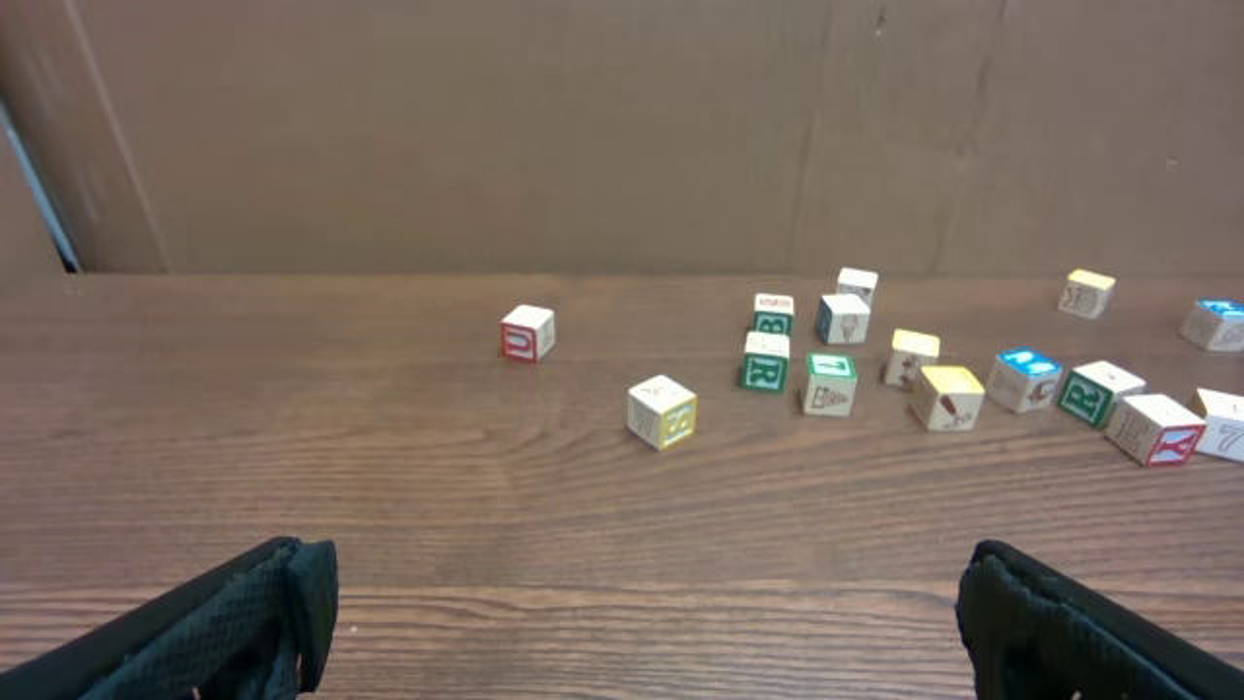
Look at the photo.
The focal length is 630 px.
<question>Is it false or true that the Y-printed cube at 663,405 lies on the side of the green-faced cube at 1099,385 opposite the right?</question>
<answer>true</answer>
<question>If I'm looking into the lens and want the green-faced cube at 1099,385 moved next to the Y-printed cube at 663,405, do I move it to my right or left?</question>
<answer>right</answer>
